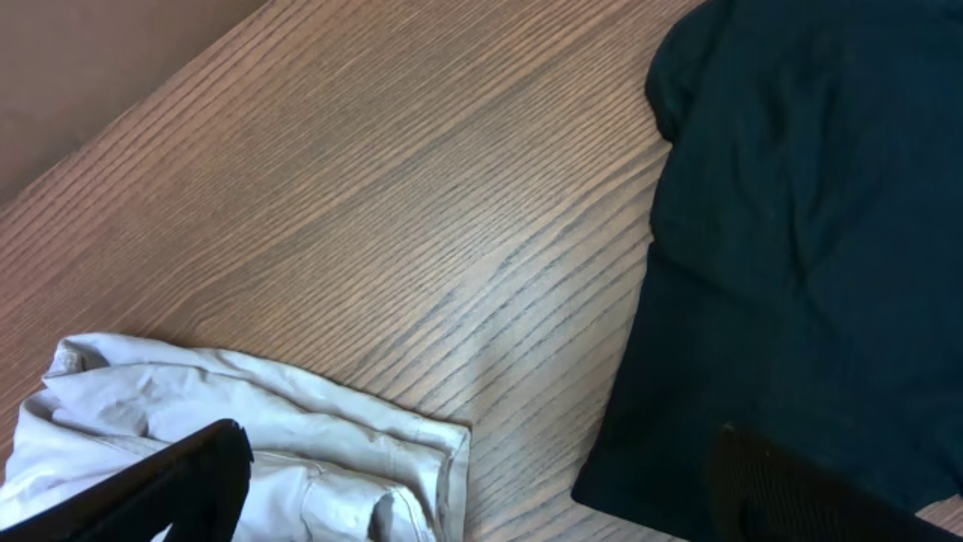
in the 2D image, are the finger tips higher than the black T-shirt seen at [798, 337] no
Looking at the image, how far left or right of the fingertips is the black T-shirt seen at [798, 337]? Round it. right by 7 inches
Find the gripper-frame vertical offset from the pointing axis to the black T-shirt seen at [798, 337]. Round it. down by 3 inches
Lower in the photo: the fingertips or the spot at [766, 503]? the spot at [766, 503]
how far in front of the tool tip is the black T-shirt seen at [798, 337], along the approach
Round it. 6 inches
